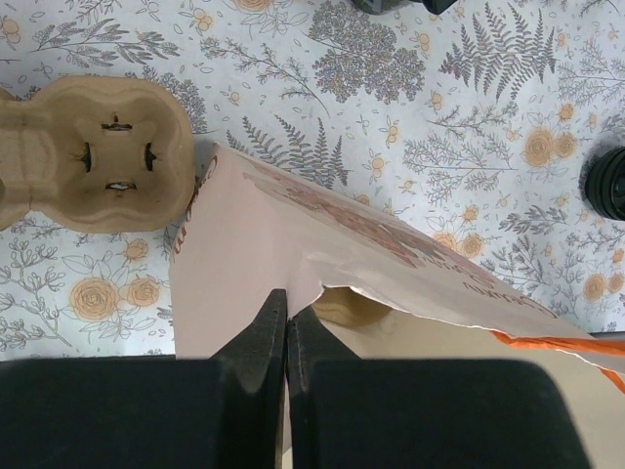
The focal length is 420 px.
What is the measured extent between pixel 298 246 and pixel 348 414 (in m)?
0.111

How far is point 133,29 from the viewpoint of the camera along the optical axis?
1.102 feet

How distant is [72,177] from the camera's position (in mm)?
296

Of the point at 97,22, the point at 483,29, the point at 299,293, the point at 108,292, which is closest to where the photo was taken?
the point at 299,293

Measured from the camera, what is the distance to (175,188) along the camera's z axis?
30.6cm

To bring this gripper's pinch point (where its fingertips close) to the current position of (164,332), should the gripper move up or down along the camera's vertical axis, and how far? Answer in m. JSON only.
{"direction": "down", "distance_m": 0.071}

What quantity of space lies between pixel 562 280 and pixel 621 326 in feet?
0.493

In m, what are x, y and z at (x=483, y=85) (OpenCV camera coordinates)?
(0.185, -0.162, 0.462)

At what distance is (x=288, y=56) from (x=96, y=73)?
0.541 ft

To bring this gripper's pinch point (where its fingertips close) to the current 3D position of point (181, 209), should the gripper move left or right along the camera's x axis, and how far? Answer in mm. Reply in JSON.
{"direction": "left", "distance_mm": 89}

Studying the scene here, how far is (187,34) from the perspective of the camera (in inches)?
13.80

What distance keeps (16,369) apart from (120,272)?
1.186 ft

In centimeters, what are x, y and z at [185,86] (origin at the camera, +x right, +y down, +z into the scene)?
(-11.0, -12.7, 35.7)

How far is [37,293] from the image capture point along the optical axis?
1.122 ft

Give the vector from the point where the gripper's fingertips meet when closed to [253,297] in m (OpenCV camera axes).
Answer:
(-0.015, 0.004, 0.011)

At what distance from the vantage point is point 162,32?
0.344 m

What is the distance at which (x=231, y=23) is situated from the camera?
36.2cm

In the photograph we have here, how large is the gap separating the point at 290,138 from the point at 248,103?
50 millimetres

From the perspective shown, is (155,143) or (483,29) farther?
(483,29)

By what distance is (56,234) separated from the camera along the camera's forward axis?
1.115ft

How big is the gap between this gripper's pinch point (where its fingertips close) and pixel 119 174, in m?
0.236

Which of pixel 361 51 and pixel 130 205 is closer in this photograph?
pixel 130 205

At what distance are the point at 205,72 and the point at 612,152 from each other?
48.2cm

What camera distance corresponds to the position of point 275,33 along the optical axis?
37.6 centimetres

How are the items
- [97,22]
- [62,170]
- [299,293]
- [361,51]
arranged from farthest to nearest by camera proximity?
[361,51], [97,22], [62,170], [299,293]

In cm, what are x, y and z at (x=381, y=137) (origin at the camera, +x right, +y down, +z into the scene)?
(6.9, -9.8, 43.0)

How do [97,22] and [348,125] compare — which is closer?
[97,22]
